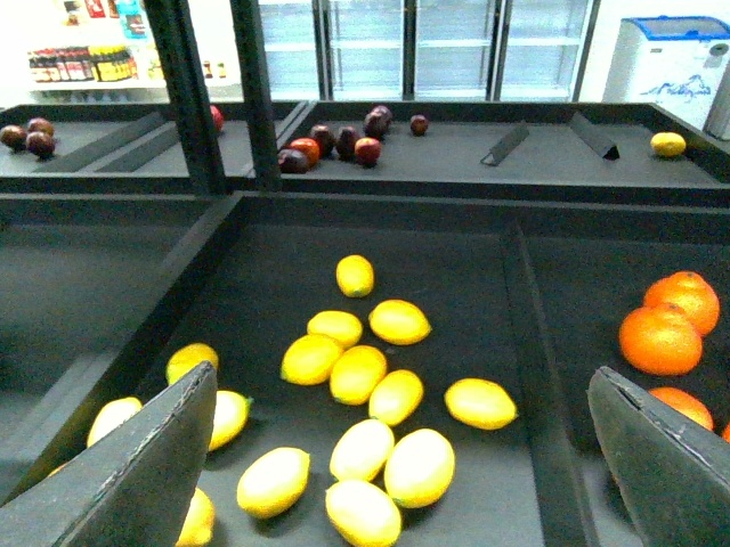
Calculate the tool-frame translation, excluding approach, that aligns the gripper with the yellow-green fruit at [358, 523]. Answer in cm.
Move the gripper 1.5 centimetres to the left and 33.8 centimetres down.
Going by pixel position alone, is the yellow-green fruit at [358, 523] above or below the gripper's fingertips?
In the camera image, the yellow-green fruit at [358, 523] is below the gripper's fingertips.
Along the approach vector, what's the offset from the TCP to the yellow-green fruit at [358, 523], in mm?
Approximately 174 millimetres.
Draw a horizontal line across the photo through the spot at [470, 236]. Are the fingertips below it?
Yes.
